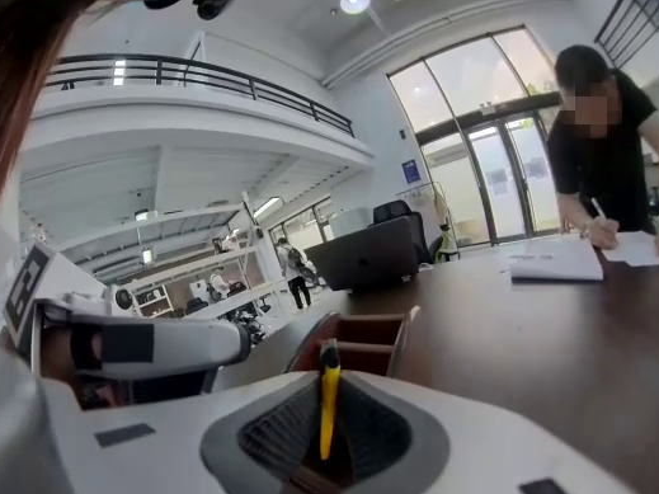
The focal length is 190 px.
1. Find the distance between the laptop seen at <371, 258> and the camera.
53.4 centimetres
